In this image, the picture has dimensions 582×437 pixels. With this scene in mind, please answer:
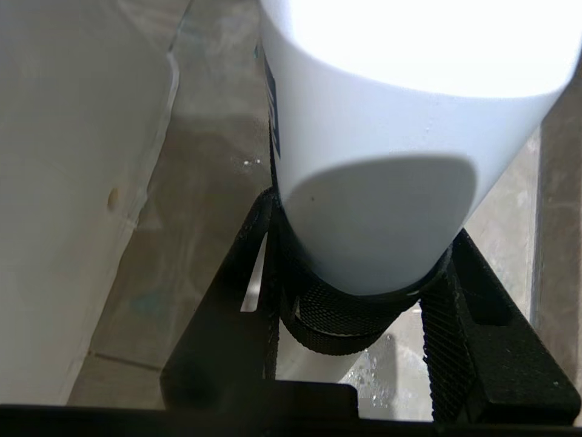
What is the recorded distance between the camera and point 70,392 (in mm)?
254

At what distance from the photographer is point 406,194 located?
2.41 inches

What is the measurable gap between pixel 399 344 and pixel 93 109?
0.248 m

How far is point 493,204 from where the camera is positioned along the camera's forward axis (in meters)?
0.324

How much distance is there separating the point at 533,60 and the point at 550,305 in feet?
0.998

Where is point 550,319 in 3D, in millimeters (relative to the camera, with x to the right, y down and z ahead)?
(197, 77, 283)

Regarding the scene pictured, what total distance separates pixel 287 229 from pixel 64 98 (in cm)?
15.3

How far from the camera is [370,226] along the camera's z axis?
0.069 meters

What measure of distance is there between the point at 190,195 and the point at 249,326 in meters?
0.227

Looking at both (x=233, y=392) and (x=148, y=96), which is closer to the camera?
(x=233, y=392)

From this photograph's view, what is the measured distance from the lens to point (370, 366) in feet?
0.905

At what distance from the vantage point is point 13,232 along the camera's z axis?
0.175 metres

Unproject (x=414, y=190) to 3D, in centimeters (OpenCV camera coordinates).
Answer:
(2.0, -0.4, 6.0)

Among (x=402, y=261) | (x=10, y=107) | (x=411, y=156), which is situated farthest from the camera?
(x=10, y=107)

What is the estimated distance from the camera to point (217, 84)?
1.032 feet

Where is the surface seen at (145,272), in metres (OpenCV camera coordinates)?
(-0.101, 0.038, 0.278)

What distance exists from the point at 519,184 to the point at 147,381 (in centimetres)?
33.4

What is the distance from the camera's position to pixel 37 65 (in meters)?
0.163

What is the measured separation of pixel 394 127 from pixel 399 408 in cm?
27.0

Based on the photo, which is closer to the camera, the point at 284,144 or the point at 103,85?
the point at 284,144

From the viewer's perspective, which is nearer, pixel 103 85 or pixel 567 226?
pixel 103 85

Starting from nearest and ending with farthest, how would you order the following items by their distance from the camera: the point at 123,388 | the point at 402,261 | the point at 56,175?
1. the point at 402,261
2. the point at 56,175
3. the point at 123,388

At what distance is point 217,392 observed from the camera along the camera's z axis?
0.219 feet
